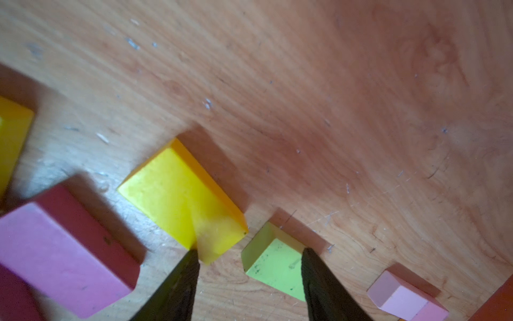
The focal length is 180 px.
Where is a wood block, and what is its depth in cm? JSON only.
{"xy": [394, 295], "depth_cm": 16.1}
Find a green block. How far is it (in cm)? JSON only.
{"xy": [271, 254], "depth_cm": 11.2}
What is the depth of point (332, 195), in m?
0.130
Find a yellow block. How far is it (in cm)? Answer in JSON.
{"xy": [170, 187], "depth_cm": 8.2}
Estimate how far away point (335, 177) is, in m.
0.126
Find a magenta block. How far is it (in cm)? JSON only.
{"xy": [57, 249], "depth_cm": 7.9}
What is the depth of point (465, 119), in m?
0.141
